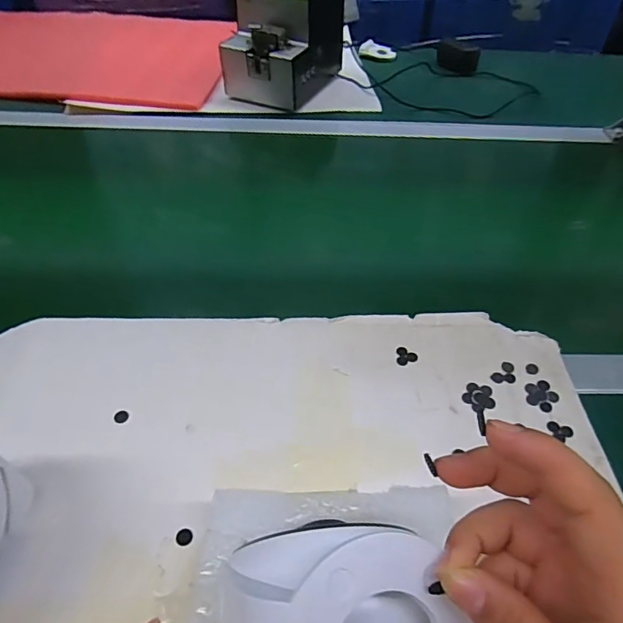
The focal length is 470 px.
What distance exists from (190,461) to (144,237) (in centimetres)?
120.5

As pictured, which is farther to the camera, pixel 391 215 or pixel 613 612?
pixel 391 215

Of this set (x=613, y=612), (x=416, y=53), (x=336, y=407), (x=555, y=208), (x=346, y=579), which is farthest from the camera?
(x=555, y=208)

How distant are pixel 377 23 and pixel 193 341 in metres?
0.928

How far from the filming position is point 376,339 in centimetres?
41.3

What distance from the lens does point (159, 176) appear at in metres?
1.341

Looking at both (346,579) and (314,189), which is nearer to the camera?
(346,579)

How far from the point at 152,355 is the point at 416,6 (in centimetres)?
99.0

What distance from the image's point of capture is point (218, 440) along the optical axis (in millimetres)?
349

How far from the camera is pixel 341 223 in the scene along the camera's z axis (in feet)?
4.524

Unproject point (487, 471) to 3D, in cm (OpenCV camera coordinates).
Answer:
(6.6, 6.0, 17.3)

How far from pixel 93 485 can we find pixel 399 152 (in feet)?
3.709

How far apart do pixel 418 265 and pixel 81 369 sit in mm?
1090

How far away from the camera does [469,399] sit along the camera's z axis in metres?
0.377

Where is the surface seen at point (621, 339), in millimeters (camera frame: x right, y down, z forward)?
(1114, 101, 1639)

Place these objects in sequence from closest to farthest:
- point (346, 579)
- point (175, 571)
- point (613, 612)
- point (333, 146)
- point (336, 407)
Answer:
point (613, 612) < point (346, 579) < point (175, 571) < point (336, 407) < point (333, 146)

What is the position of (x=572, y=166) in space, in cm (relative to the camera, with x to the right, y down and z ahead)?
(54.7, -30.4, 96.8)

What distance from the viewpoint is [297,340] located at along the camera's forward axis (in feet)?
1.361

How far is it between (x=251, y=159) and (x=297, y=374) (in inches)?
41.31

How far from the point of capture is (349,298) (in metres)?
1.458

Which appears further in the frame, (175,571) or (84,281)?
(84,281)

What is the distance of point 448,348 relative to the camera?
40.9 centimetres

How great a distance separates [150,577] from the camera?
0.942ft
